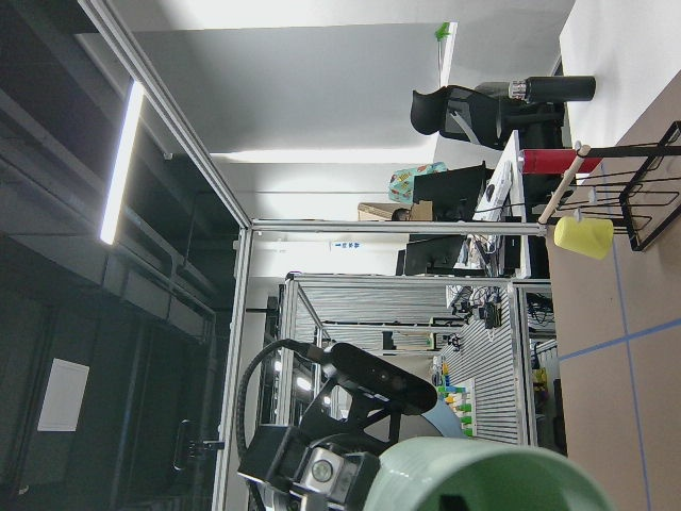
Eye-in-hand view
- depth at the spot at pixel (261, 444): 10.5 inches
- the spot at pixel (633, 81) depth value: 46.2 inches
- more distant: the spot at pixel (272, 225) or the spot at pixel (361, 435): the spot at pixel (272, 225)
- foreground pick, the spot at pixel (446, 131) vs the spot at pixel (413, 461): the spot at pixel (413, 461)
